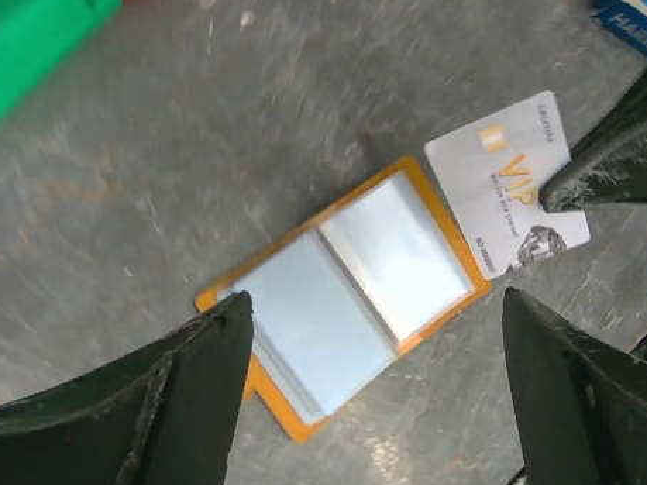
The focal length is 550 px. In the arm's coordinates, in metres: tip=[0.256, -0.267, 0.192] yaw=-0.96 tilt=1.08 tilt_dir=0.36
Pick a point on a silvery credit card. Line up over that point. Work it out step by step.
Silvery credit card: at (492, 164)
Spot straight below the gripper: (242, 314)
Error right in the picture: about 0.074 m
Error up in the picture: about 0.060 m
Picture right, in the arm's axes = (cos(yaw), sin(yaw)) = (cos(-0.96), sin(-0.96)) = (0.574, -0.819)
Picture up, in the arm's axes = (-sin(yaw), cos(yaw)) = (0.819, 0.574)
Move = error right * picture right + error up * picture up = 0.074 * (0.574, -0.819) + 0.060 * (0.819, 0.574) = (0.092, -0.026) m
Goal = tip + move = (0.256, -0.267) + (0.092, -0.026) = (0.348, -0.293) m
Distance to move = sqrt(0.092^2 + (-0.026)^2) = 0.096 m
Lined up before the move (within 0.02 m)? 0.096 >= 0.02, so no
